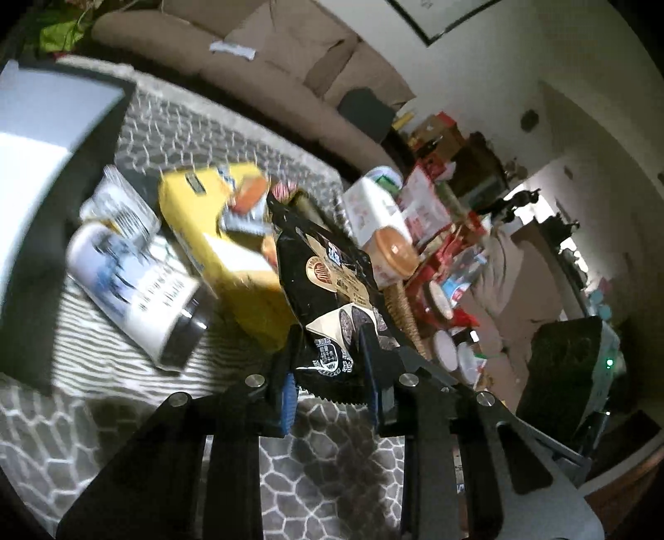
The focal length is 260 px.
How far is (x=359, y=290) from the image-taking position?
0.469 feet

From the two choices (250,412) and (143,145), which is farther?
(143,145)

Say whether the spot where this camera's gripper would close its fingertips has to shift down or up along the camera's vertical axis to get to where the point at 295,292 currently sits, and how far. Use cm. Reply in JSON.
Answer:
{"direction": "up", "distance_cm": 2.4}

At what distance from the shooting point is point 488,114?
1904mm

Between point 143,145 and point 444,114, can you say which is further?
point 444,114

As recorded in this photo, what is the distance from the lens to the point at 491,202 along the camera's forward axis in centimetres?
256.4

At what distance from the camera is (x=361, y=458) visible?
264mm

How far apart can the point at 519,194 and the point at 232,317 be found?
3629 mm

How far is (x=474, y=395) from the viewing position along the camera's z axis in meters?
0.067

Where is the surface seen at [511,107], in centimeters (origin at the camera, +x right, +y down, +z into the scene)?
(193.8, -171.8, 182.4)

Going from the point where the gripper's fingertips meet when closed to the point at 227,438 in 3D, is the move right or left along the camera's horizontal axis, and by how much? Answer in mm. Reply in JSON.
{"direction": "left", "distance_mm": 26}

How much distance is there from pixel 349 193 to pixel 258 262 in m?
0.399

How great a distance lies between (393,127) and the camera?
163.2cm

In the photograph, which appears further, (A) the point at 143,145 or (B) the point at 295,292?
(A) the point at 143,145

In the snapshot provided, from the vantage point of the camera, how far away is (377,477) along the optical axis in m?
0.256

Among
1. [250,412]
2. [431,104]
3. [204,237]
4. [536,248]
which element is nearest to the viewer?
[250,412]

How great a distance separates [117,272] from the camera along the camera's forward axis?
14.0 cm

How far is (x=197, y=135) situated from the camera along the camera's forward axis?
1.206 feet

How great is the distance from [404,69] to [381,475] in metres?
2.241

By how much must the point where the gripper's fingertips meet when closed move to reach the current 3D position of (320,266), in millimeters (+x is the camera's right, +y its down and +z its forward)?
(-5, -36, 4)

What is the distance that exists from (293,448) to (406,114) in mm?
2250

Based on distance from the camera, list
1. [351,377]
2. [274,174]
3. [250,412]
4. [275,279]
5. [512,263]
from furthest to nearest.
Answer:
[512,263] → [274,174] → [275,279] → [351,377] → [250,412]

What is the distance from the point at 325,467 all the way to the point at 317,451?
0.024 meters

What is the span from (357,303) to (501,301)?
1500 millimetres

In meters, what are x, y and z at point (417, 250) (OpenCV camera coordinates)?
(0.193, -0.039, 0.547)

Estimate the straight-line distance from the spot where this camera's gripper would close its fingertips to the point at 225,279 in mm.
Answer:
130

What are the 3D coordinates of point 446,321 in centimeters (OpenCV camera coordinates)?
(20.5, 9.4, 41.4)
